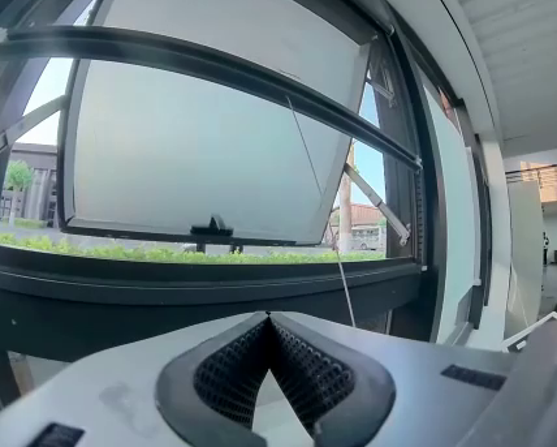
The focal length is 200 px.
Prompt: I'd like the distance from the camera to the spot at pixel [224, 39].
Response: The depth is 37 cm.

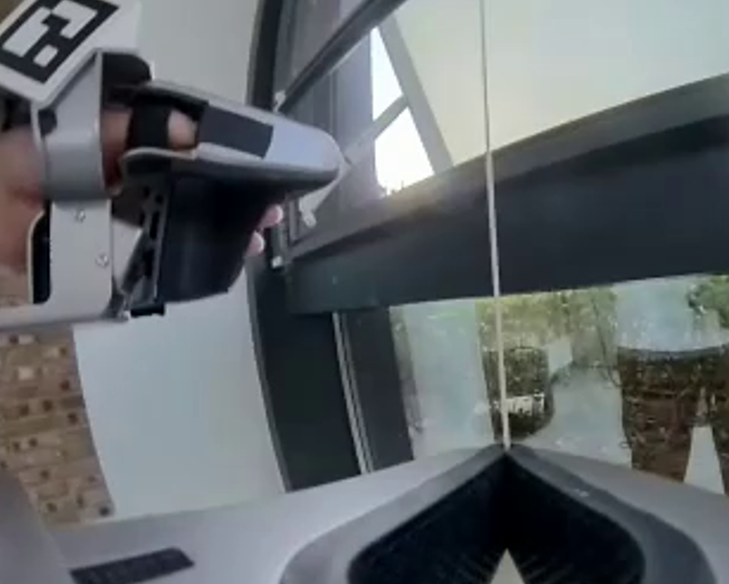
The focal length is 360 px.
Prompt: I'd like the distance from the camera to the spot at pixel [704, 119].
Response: The depth is 10 cm.

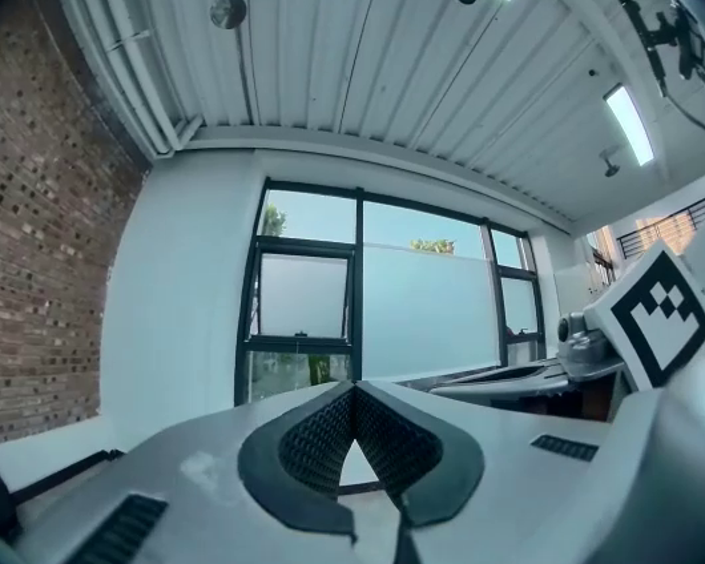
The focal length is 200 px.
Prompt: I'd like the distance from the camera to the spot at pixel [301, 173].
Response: The depth is 174 cm.

